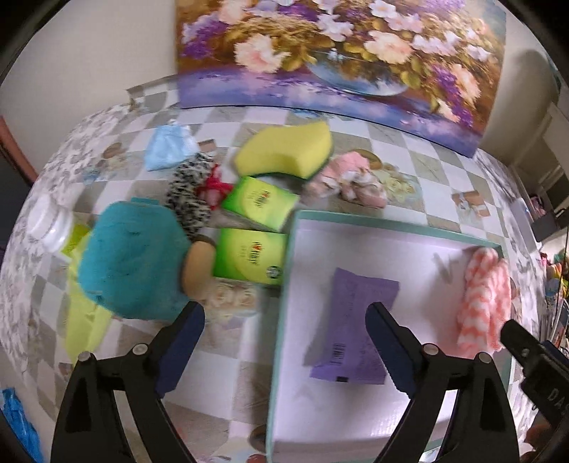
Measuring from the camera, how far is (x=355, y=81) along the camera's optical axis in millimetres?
262

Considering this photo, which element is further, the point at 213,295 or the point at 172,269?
the point at 213,295

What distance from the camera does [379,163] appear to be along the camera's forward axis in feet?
0.88

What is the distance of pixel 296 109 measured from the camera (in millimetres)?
318

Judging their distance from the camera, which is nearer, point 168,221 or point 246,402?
point 168,221

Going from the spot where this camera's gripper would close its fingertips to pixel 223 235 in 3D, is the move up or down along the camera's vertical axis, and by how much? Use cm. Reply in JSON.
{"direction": "up", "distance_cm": 4.3}

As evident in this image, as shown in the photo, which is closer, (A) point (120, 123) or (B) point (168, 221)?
(B) point (168, 221)

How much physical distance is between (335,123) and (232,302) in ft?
0.98

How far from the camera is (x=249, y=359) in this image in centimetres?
17.2

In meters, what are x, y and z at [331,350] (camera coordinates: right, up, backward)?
(0.036, -0.080, -0.149)

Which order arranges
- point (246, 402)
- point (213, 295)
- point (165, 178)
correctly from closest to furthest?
1. point (246, 402)
2. point (213, 295)
3. point (165, 178)

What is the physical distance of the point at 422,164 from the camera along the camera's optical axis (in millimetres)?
275

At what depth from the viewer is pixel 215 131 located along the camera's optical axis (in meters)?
0.29

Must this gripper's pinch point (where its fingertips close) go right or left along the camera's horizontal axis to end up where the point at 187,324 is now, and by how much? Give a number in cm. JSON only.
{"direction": "left", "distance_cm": 4.3}

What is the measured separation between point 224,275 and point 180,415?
0.15m

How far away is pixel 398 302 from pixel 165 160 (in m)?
0.33

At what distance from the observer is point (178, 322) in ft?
0.28

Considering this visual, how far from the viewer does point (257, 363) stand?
0.558 feet

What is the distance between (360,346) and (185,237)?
0.530 feet

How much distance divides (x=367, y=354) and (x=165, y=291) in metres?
0.16

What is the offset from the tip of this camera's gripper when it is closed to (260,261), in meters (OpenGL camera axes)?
(-0.019, 0.020, -0.054)

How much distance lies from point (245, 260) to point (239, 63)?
0.32 m

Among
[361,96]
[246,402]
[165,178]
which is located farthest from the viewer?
[361,96]

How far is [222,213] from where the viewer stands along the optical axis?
0.23 m

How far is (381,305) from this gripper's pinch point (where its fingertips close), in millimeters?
59

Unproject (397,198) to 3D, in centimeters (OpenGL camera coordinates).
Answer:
(14.4, 5.8, -24.4)

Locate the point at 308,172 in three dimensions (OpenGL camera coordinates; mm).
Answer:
(23, 66, -194)
